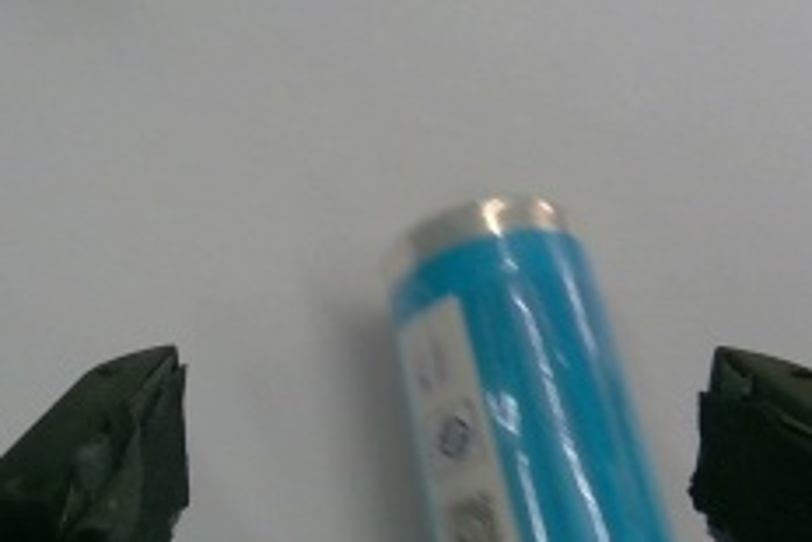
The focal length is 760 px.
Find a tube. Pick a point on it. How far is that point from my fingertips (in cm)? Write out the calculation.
Where the fingertips would meet: pixel (437, 397), depth ≈ 11.2 cm
Tube: pixel (519, 494), depth ≈ 17.9 cm
Ahead = object depth - fingertip depth = 17.9 - 11.2 = 6.7 cm
Right of the fingertips ≈ 2.5 cm
Down from the fingertips ≈ 2.7 cm
Distance = √(ahead² + right² + down²) = √(6.7² + 2.5² + 2.7²) = 7.6 cm
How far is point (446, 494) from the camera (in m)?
0.19
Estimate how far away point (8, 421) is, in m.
0.22
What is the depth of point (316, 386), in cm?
24.1
